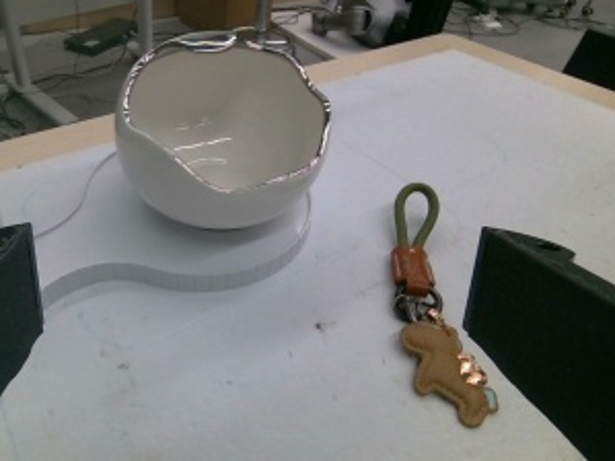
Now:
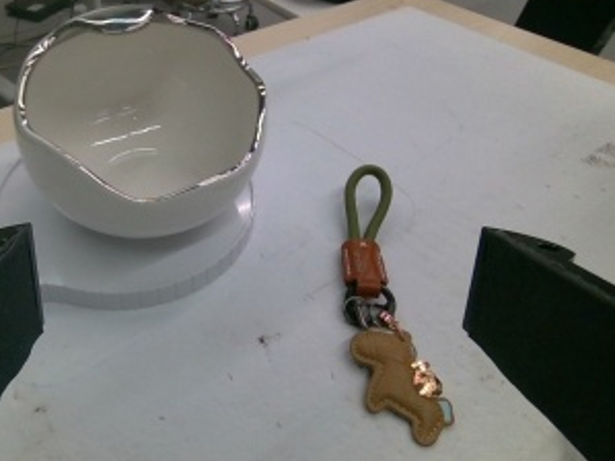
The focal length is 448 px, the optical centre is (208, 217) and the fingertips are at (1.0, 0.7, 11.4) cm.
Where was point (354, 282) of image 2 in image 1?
[404, 282]
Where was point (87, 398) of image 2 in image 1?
[163, 360]
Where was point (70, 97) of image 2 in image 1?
[160, 106]
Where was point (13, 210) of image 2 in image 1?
[99, 202]
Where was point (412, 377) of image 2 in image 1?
[458, 367]
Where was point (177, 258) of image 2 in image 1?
[244, 250]
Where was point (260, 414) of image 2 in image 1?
[318, 387]
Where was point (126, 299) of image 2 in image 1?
[198, 281]
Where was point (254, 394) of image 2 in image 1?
[312, 370]
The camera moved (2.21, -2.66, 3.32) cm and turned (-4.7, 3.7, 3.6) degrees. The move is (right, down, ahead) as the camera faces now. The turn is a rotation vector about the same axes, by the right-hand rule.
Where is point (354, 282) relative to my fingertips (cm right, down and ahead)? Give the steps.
In image 1: (404, 282)
Lens distortion: small
Without the rotation = (404, 282) rotated by (4.7, -3.7, -3.6) degrees = (372, 233)
Disparity in y = 233 - 282 = -49 px
Pixels from centre = 233 - 217 = 16 px
Depth = (focal length * move down - pixels from centre * move ahead) / disparity = (448 * (-2.66) - 16 * 3.32) / (-49) = (-1191.68 - 53.12) / (-49) = -1244.8 / (-49) = 25.4 cm
Right of the camera = (x - centre x) * depth / focal length = (354 - 208) * 25.4 / 448 = 8.3 cm
Down from the camera = (y - centre y) * depth / focal length = (282 - 217) * 25.4 / 448 = 3.7 cm
Offset = (right, down, depth) - fingertips = (8.3, 3.7, 25.4) - (1.0, 0.7, 11.4) = (7.3, 3.0, 14.0) cm
Would closing now pinch that exact spot? no
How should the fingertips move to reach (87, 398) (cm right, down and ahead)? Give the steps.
In image 1: (163, 360)
Lens distortion: small
Without the rotation = (163, 360) rotated by (4.7, -3.7, -3.6) degrees = (143, 325)
Disparity in y = 325 - 398 = -73 px
Pixels from centre = 325 - 217 = 108 px
Depth = (focal length * move down - pixels from centre * move ahead) / disparity = (448 * (-2.66) - 108 * 3.32) / (-73) = (-1191.68 - 358.56) / (-73) = -1550.24 / (-73) = 21.2 cm
Right of the camera = (x - centre x) * depth / focal length = (87 - 208) * 21.2 / 448 = -5.7 cm
Down from the camera = (y - centre y) * depth / focal length = (398 - 217) * 21.2 / 448 = 8.6 cm
Offset = (right, down, depth) - fingertips = (-5.7, 8.6, 21.2) - (1.0, 0.7, 11.4) = (-6.7, 7.9, 9.8) cm
Would closing now pinch that exact spot? no
